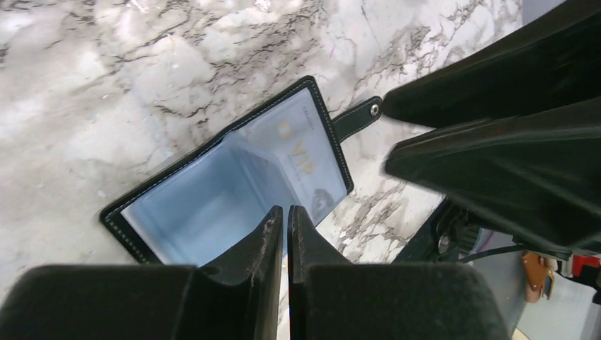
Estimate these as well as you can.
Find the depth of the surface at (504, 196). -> It's 12.2 cm away.
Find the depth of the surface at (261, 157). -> It's 19.6 cm away.
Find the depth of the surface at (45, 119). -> It's 13.1 cm away.
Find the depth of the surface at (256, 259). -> It's 8.3 cm away.
